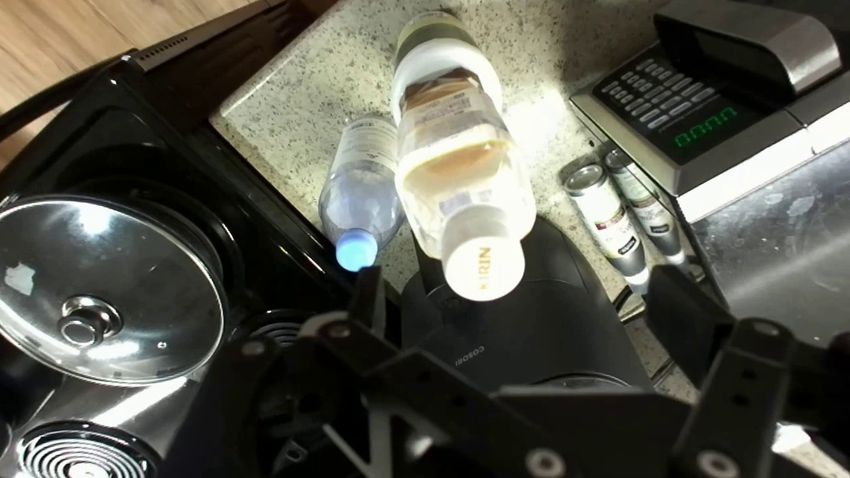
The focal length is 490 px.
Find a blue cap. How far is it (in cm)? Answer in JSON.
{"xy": [355, 244], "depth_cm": 37.6}
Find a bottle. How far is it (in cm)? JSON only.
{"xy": [361, 213], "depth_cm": 41.1}
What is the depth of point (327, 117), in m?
0.578
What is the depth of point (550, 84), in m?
0.571
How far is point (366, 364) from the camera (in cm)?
10.2
